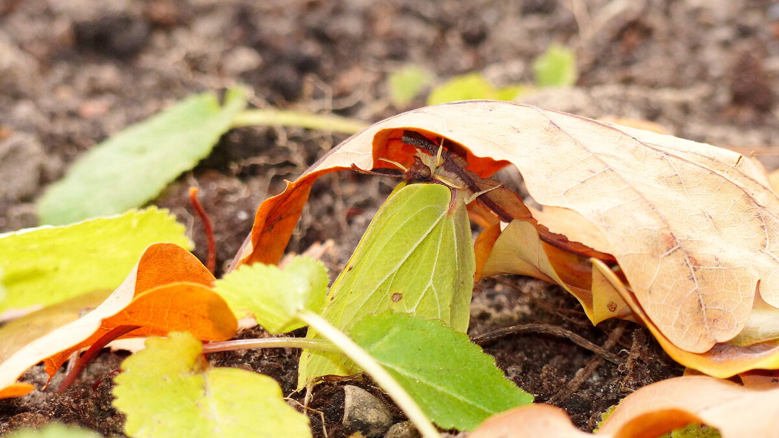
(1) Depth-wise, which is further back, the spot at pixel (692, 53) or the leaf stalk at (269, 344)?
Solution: The spot at pixel (692, 53).
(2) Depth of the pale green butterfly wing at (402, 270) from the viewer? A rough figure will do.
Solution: 12cm.
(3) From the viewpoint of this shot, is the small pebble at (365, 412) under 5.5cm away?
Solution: No.
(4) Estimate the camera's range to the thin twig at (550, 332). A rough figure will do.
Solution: 13cm.
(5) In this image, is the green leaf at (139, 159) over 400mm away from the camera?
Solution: No.
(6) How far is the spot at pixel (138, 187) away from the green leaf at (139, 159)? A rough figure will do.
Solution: 1cm.
